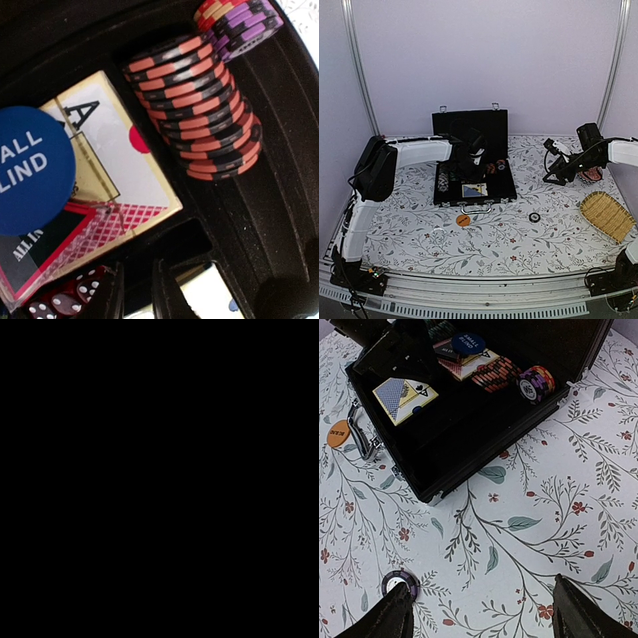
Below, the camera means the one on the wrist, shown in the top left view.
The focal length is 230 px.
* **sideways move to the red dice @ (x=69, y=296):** left: 0.03 m
